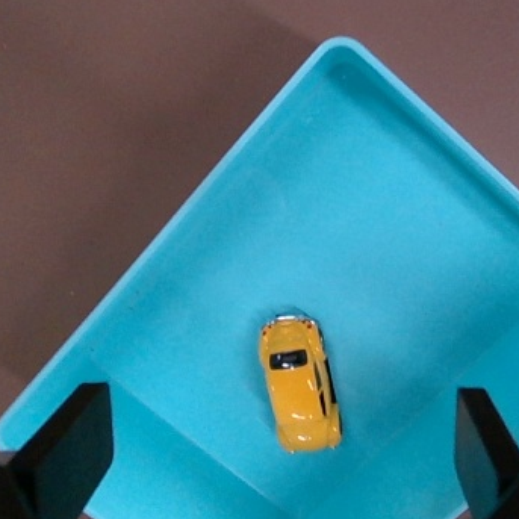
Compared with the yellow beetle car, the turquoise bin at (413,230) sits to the right in the photo.
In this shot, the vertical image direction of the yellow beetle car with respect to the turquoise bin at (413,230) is down.
